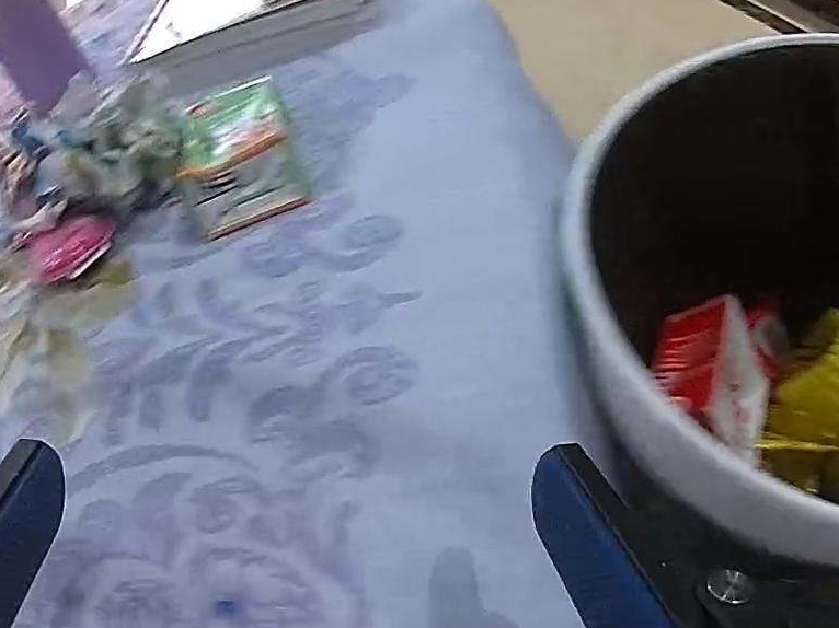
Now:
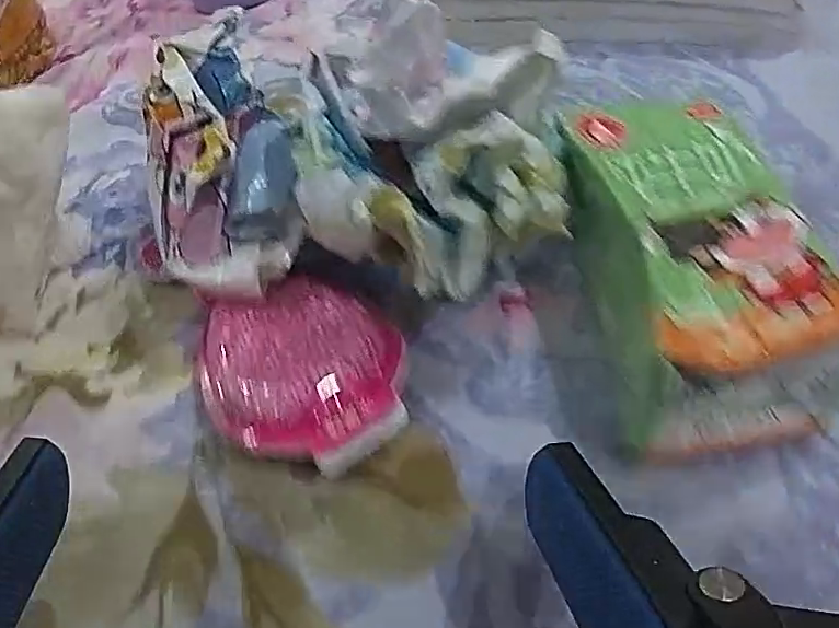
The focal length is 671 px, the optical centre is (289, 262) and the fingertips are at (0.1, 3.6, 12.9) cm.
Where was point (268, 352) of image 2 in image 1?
[53, 244]
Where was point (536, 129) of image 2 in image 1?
[156, 114]
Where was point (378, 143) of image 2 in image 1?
[86, 141]
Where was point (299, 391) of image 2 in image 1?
[64, 251]
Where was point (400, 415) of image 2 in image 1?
[105, 248]
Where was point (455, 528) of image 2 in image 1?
[132, 288]
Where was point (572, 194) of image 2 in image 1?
[181, 138]
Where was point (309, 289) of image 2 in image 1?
[72, 216]
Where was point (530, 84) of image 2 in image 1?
[150, 97]
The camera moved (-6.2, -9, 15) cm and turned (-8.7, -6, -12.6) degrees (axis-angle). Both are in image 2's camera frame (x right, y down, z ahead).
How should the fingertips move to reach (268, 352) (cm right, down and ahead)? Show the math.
Match in image 1: (53, 244)
Lens distortion: small
With the camera's turn undone = (53, 244) rotated by (8.7, 6, 12.6) degrees = (145, 100)
Shift in y = 100 - 352 = -252 px
Pixels from centre = 100 - 262 = -162 px
Depth = (focal length · move down - pixels from centre · move ahead) / shift = (671 · (-9) - (-162) · 15) / (-252) = (-6039 - (-2430)) / (-252) = -3609 / (-252) = 14.3 cm
Right of the camera = (x - centre x) · depth / focal length = (268 - 289) · 14.3 / 671 = -0.4 cm
Down from the camera = (y - centre y) · depth / focal length = (352 - 262) · 14.3 / 671 = 1.9 cm
Offset = (right, down, depth) - fingertips = (-0.4, 1.9, 14.3) - (0.1, 3.6, 12.9) = (-0.5, -1.7, 1.4) cm
Would the fingertips close on that exact spot? no
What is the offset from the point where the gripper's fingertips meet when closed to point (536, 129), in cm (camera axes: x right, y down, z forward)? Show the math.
Match in image 1: (156, 114)
Lens distortion: too large to triangulate
Depth by eye ≈ 13.4 cm
Right of the camera ≈ 5.2 cm
Down from the camera ≈ -2.8 cm
Offset = (right, down, depth) - fingertips = (5.2, -2.8, 13.4) - (0.1, 3.6, 12.9) = (5.1, -6.4, 0.5) cm
Would the fingertips close on that exact spot? no
